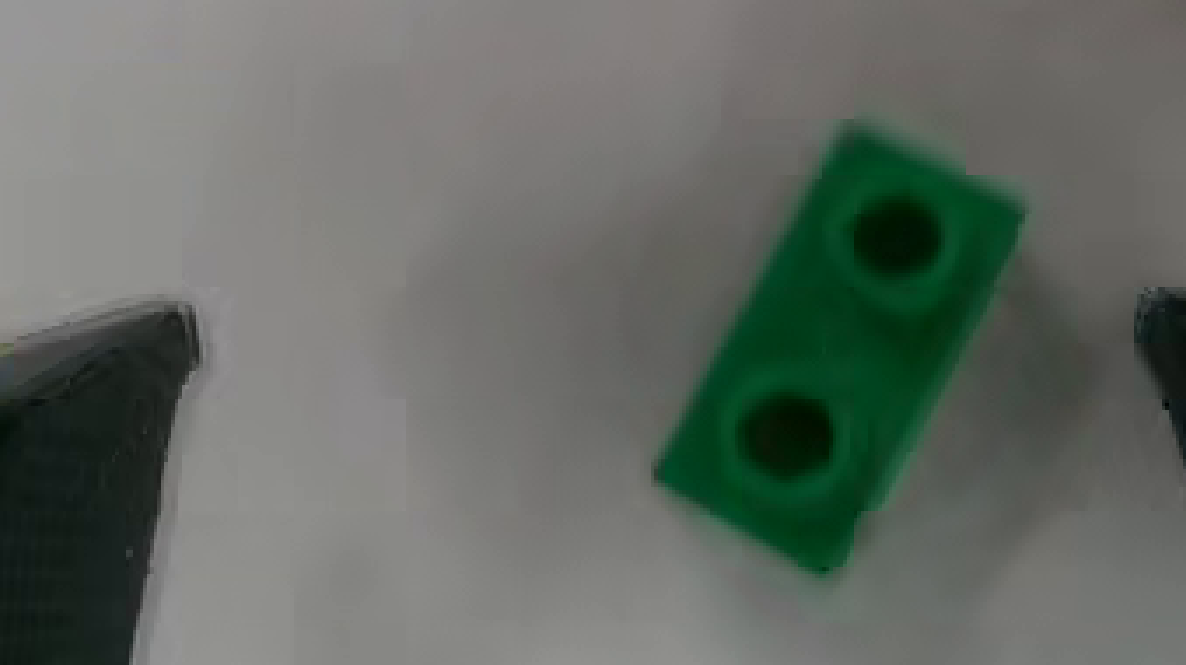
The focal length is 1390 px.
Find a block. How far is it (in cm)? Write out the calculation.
Position in the image: (827, 372)
Endpoints: (744, 529), (942, 167)
Size in the image = √((942 − 744)² + (529 − 167)²) = 413 px
Real size ≈ 3.2 cm
Depth = focal length × real size / size in the image = 1390 × 3.2 / 413 = 10.8 cm
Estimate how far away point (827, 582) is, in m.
0.12
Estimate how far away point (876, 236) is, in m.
0.11
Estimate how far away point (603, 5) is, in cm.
13.3
